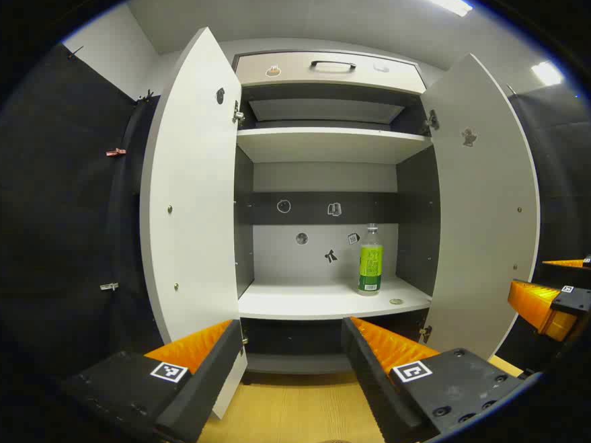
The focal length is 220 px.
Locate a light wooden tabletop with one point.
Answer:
(292, 413)

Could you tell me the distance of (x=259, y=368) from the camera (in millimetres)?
417

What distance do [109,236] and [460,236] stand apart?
120.2 cm

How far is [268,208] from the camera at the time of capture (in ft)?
2.237

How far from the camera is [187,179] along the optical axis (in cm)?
23.5

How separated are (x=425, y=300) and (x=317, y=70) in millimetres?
704

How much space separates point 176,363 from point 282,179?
656mm

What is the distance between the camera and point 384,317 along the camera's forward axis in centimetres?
64.0

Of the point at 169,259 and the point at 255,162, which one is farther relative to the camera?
the point at 255,162

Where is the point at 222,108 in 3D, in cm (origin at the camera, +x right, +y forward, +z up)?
(-13.2, 32.3, 23.2)

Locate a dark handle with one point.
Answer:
(333,63)

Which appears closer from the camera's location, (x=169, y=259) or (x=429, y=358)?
(x=429, y=358)

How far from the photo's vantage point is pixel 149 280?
16.3 cm

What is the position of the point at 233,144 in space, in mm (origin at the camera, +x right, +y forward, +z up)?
(-129, 411, 184)

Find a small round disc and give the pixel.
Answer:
(396, 302)

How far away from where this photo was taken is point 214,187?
32.5 centimetres

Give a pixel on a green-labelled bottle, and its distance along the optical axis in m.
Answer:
[370, 261], 0.524 m

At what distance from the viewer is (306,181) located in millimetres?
685

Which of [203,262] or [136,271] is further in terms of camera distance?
[136,271]

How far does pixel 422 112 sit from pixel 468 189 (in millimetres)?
283

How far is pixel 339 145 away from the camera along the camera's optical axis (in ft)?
1.726
